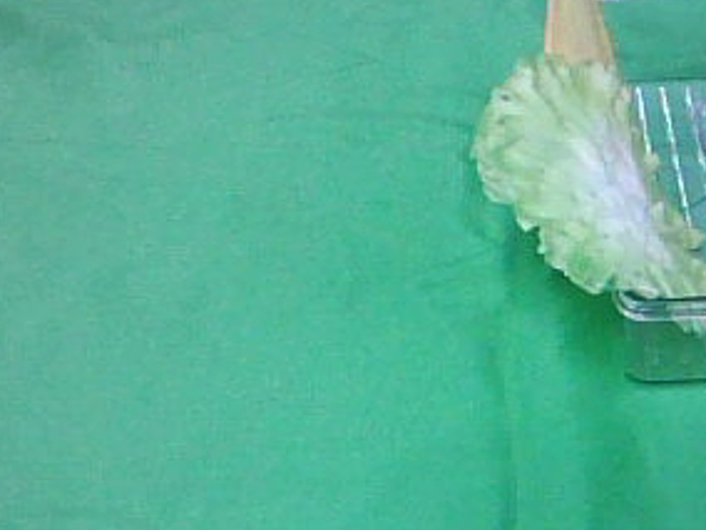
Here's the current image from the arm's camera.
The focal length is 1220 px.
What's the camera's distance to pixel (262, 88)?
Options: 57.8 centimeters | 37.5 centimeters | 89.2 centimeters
57.8 centimeters

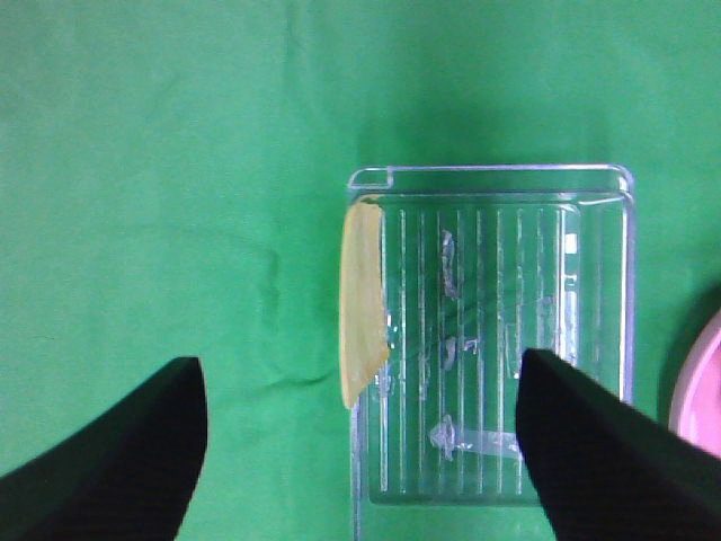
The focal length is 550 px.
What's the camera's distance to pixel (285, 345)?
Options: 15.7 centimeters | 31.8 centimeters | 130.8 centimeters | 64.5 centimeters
31.8 centimeters

